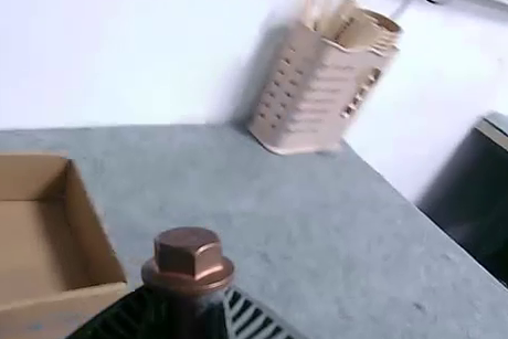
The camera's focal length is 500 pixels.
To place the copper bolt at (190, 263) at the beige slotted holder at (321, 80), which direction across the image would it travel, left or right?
right
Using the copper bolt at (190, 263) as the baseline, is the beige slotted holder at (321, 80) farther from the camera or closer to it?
farther
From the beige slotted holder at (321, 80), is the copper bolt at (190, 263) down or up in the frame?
down
